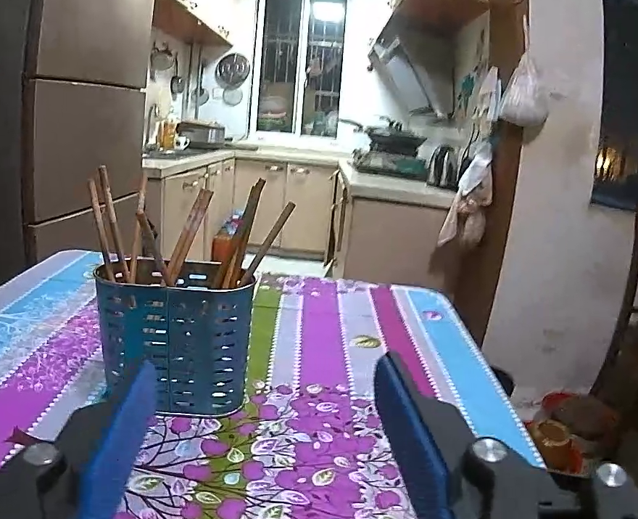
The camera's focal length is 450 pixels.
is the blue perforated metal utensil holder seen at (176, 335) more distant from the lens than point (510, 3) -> No
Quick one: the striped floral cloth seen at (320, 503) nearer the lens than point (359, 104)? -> Yes
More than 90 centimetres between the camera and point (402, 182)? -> Yes
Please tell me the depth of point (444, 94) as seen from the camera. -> 225.9 centimetres
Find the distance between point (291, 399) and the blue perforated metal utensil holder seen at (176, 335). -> 15.7 centimetres
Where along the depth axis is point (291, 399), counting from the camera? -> 47.2 centimetres
